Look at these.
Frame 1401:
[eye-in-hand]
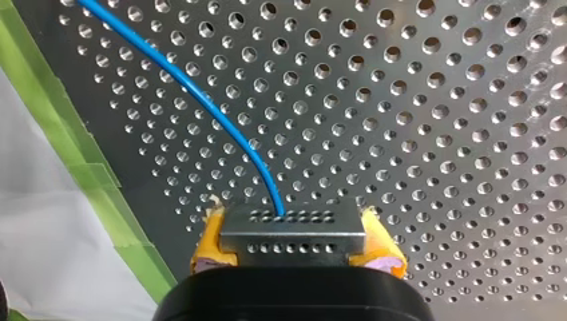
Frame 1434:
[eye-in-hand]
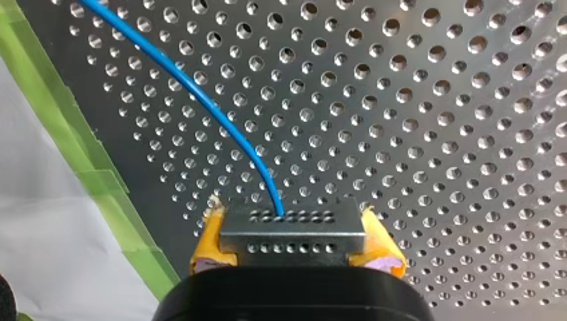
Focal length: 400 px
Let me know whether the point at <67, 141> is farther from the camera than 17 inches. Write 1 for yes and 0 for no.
0

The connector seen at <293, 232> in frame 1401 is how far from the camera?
It's about 4.5 inches away.

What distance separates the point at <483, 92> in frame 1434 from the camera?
I'd say 8.8 inches.

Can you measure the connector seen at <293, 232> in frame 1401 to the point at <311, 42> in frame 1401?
I get 5.8 inches.

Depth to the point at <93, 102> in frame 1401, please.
It's about 11.4 inches away.

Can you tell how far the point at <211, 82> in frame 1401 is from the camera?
10.2 inches.

